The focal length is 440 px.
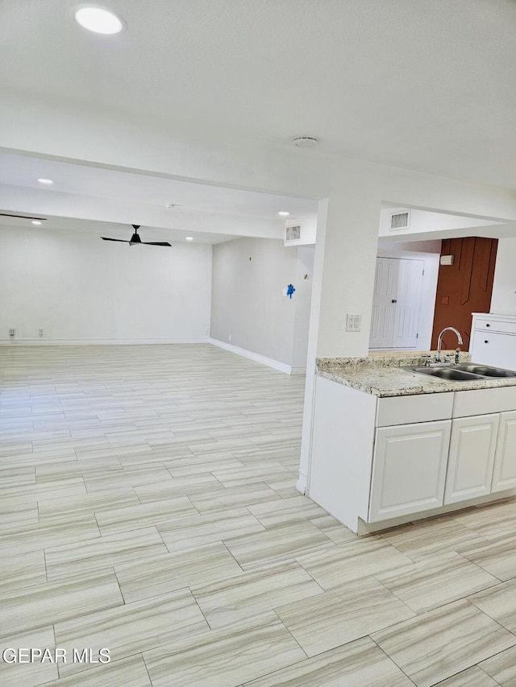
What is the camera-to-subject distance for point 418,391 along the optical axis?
257cm

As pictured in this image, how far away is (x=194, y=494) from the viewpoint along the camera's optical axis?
3.06 metres

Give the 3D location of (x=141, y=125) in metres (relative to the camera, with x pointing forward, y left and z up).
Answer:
(2.44, 0.64, 1.21)

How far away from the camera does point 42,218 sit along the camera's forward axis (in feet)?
22.7

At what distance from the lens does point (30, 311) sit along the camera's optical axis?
9.00m

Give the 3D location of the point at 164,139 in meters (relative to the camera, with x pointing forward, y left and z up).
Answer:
(2.49, 0.53, 1.15)

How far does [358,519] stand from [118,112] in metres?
2.67

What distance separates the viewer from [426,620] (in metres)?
1.96

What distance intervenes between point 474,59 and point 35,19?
1608 millimetres

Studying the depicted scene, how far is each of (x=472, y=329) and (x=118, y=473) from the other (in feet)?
16.6

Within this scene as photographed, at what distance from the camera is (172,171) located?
2.53 meters

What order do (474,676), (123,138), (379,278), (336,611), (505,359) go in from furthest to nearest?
(379,278) → (505,359) → (123,138) → (336,611) → (474,676)

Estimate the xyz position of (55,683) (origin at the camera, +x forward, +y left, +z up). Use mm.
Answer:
(1584, 728, -1221)

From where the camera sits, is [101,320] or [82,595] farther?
[101,320]

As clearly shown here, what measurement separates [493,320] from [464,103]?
14.5ft

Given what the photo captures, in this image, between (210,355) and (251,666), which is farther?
(210,355)

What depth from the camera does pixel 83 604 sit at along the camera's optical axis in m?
1.98

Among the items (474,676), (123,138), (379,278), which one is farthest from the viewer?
(379,278)

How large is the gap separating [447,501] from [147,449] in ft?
7.86

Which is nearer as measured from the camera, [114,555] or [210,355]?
[114,555]

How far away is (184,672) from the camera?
165cm

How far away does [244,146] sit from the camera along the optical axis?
268cm

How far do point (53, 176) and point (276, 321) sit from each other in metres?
4.27
